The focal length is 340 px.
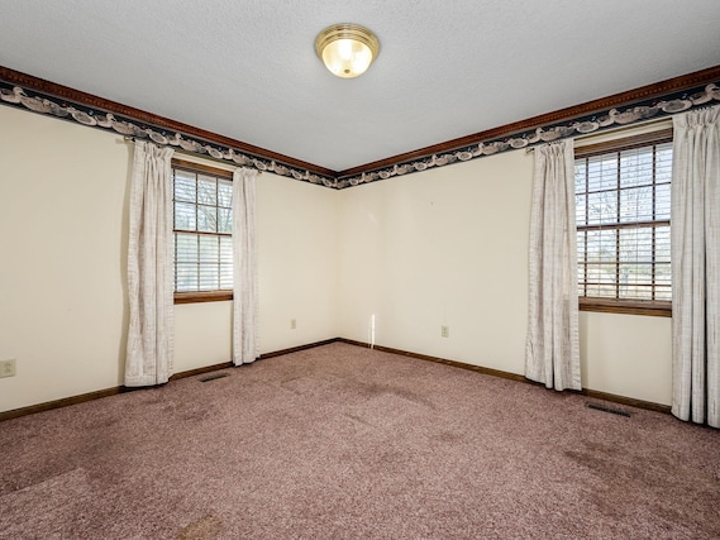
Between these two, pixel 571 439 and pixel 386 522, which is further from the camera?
pixel 571 439

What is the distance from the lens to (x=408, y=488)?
5.57ft

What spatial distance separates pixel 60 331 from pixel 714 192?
16.3 ft

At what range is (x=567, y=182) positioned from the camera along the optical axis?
3037 mm

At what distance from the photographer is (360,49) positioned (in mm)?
2082

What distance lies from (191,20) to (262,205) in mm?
2306

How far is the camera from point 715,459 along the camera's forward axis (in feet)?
6.49

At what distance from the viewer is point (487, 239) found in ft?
11.7

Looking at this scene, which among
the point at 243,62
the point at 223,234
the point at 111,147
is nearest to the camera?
the point at 243,62

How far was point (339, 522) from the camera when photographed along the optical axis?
147 centimetres

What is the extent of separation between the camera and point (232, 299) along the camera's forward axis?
149 inches

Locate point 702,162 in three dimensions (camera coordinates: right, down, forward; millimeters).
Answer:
(2436, -764, 2443)

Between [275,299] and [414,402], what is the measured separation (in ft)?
7.32

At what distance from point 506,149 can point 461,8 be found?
6.11 ft

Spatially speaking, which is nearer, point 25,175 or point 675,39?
point 675,39

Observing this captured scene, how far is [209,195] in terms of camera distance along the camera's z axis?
12.2 ft

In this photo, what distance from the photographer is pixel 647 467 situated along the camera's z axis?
1.90 meters

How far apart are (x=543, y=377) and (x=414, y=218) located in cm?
219

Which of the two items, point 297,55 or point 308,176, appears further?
point 308,176

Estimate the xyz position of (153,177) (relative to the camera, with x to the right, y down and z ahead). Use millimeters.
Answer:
(-1906, -853, 3131)

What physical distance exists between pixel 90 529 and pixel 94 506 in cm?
16

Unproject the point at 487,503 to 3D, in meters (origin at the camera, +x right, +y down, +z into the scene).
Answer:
(0.60, 1.10, 1.60)

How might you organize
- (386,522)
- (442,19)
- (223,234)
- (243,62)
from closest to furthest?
(386,522) < (442,19) < (243,62) < (223,234)
